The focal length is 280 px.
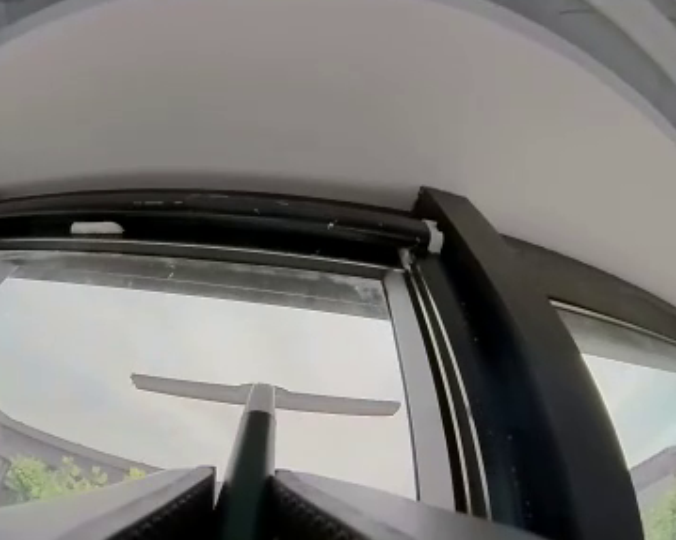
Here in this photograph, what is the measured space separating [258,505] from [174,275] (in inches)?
14.24

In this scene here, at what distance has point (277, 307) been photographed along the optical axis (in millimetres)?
355

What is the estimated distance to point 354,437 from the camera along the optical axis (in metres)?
0.241

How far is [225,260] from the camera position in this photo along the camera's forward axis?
1.297ft

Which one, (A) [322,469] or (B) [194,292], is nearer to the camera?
(A) [322,469]

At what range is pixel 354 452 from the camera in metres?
0.232

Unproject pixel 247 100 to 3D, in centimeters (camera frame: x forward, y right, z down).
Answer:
(35.9, -10.8, -23.6)

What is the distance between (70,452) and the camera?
0.153 meters

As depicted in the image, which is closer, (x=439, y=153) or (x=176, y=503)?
(x=176, y=503)

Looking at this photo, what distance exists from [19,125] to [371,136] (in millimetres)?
592

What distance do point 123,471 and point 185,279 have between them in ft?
0.868

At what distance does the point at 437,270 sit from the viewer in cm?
32.8

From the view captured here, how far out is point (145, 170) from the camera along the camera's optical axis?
390 mm

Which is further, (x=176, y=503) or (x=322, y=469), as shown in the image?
(x=322, y=469)

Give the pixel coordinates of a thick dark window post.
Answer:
[541, 403]

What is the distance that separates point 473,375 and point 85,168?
60.9 centimetres

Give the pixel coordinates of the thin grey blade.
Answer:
[315,403]

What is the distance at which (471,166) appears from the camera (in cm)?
43.7

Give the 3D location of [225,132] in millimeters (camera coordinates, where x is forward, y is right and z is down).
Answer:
(380, -150, -204)
